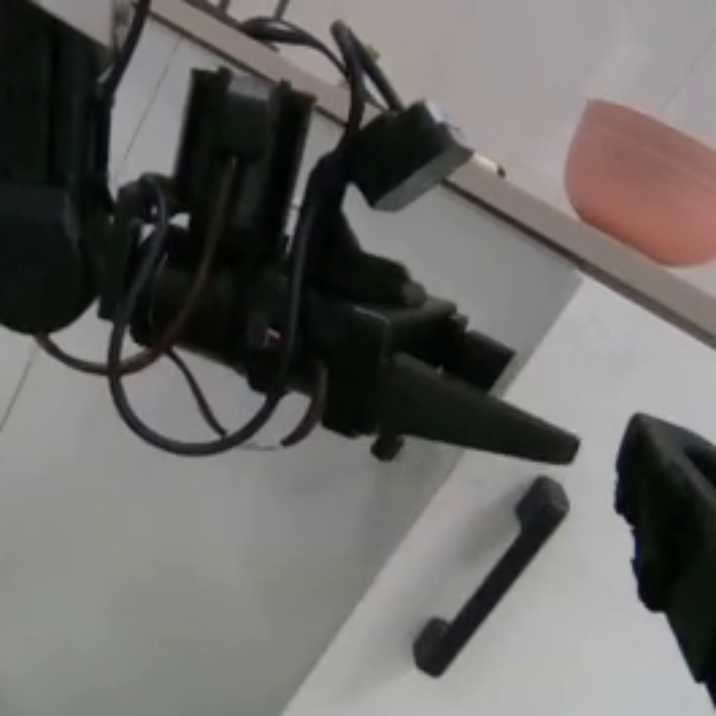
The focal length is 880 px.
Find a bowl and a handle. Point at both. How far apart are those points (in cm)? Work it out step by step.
Bowl: at (657, 190), depth ≈ 56.7 cm
Handle: at (544, 506), depth ≈ 55.0 cm
Offset across the image ≈ 22.0 cm
Depth offset = 56.7 - 55.0 = 1.7 cm
Distance = sqrt(offset across the image^2 + depth offset^2) = sqrt(22.0^2 + 1.7^2) = 22.1 cm
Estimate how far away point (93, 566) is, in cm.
83.7
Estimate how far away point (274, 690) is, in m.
0.710
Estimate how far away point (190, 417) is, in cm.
74.7
